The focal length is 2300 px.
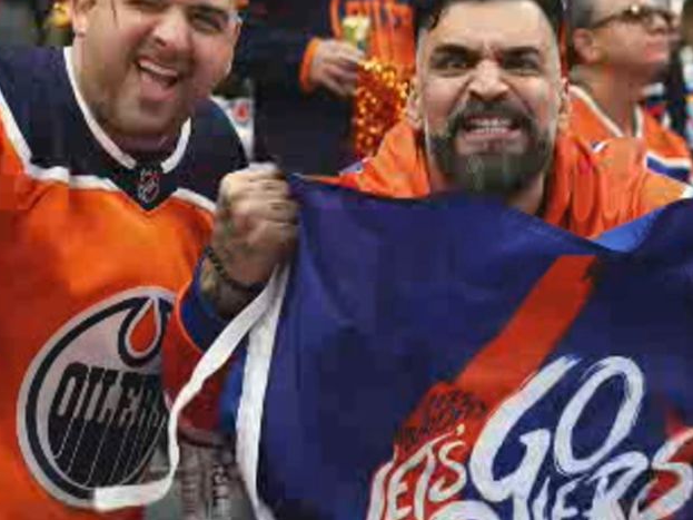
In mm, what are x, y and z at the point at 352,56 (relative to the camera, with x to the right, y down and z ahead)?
(13, -470, 5306)

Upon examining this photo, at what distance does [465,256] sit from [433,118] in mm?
244

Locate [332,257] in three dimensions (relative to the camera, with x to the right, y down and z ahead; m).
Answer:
(-0.02, 0.00, 2.99)

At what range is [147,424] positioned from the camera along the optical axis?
3.40 meters

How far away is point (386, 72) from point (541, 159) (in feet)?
6.17

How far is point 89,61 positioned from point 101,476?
609mm

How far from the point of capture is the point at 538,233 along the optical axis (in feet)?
9.76

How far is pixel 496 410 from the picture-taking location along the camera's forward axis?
9.80ft

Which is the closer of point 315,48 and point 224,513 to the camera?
point 224,513

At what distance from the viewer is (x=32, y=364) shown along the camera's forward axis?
10.5 feet

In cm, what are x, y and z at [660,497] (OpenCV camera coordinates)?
(41, 31, 302)

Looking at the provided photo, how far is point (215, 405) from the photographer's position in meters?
3.09

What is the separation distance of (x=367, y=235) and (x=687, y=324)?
43 cm

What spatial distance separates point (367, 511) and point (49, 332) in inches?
20.6

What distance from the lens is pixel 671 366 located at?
9.85ft

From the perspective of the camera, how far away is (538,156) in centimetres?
311

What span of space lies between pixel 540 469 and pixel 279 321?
1.28 ft

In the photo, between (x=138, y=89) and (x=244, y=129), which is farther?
(x=244, y=129)

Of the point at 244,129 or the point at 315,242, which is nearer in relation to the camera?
the point at 315,242

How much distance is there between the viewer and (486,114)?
3.09 metres

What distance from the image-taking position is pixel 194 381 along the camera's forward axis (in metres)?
3.02
